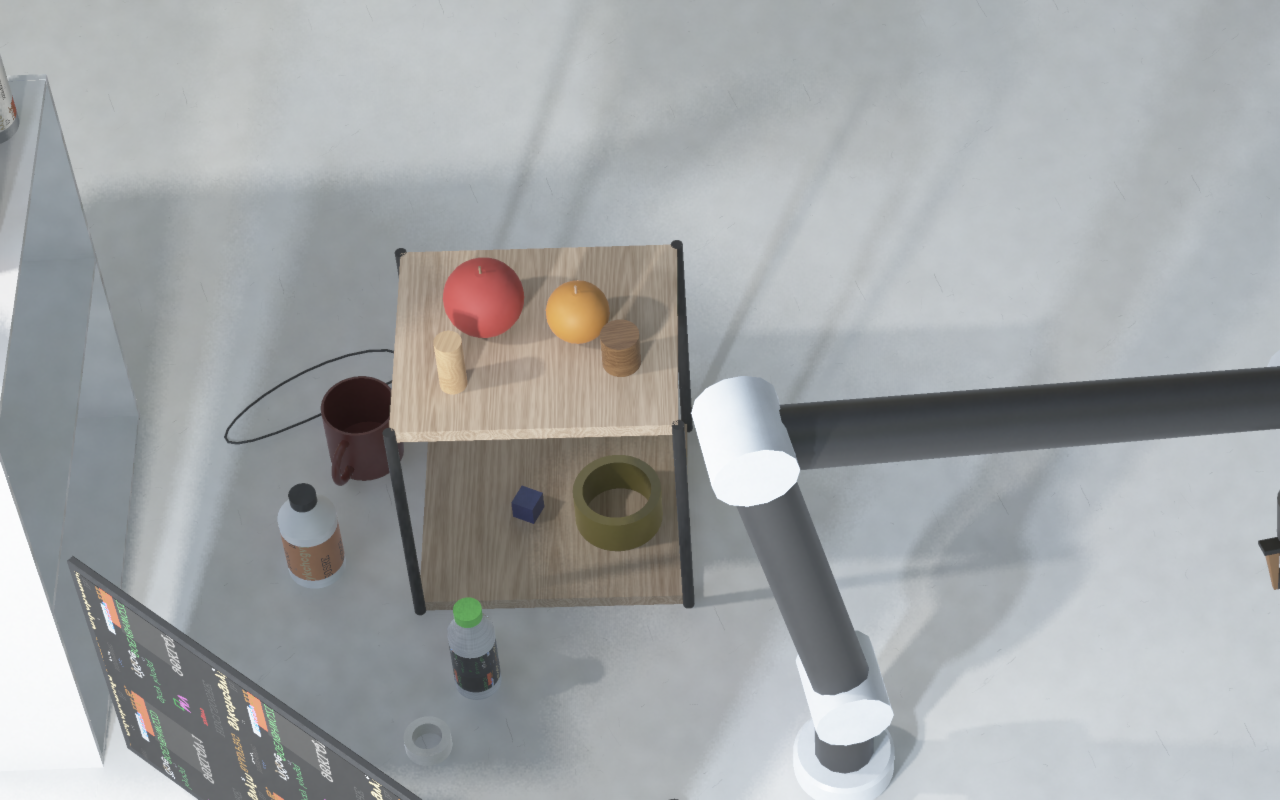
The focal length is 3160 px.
camera range to the block @ (527, 504)	11 ft
measured depth of the bottle @ (473, 651)	11 ft
pixel (1010, 423) z distance from camera	10 ft
closer to viewer pixel (533, 501) vs pixel (23, 23)	pixel (533, 501)
